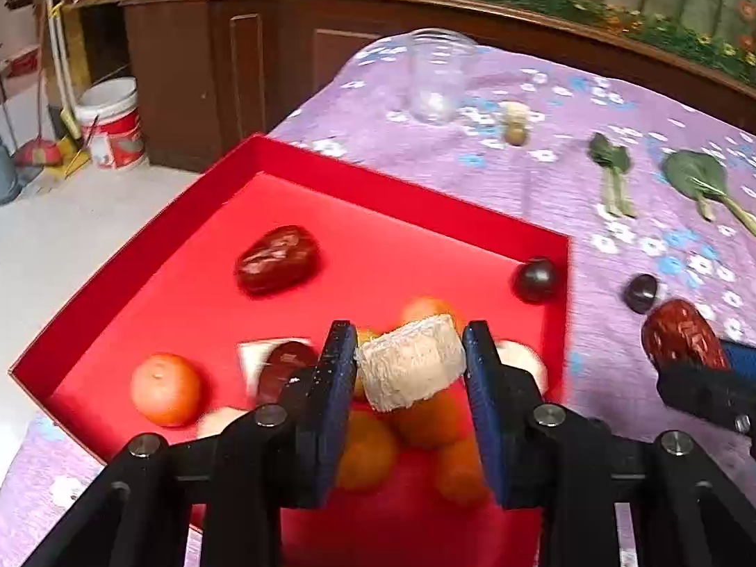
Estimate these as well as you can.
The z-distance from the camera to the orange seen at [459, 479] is 0.147 meters.
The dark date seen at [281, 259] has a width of 0.032 meters.
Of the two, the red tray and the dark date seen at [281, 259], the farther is the dark date.
